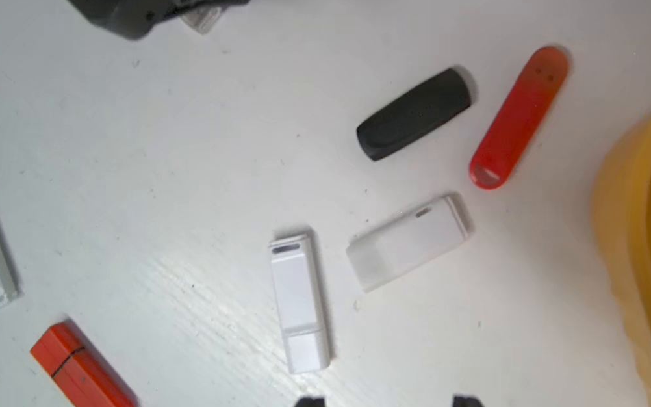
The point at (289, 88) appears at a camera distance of twenty centimetres.
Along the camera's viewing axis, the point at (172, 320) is twenty-two centimetres out.
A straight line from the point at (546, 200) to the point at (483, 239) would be three centimetres long.
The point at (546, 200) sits eighteen centimetres from the camera.
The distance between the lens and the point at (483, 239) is eighteen centimetres.
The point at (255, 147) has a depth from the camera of twenty centimetres.
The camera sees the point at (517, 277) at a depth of eighteen centimetres.
